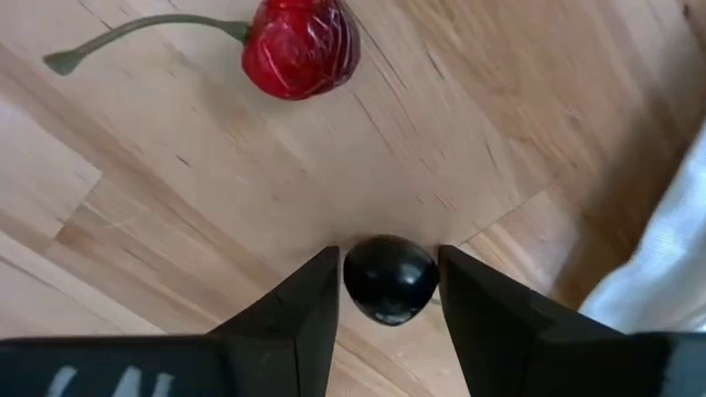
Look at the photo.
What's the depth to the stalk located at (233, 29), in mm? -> Around 81 millimetres.
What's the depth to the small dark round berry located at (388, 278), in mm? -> Around 94 millimetres.
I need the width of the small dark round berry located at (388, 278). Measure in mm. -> Approximately 25 millimetres.
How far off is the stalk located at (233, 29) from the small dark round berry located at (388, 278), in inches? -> Somewhere around 2.8 inches.
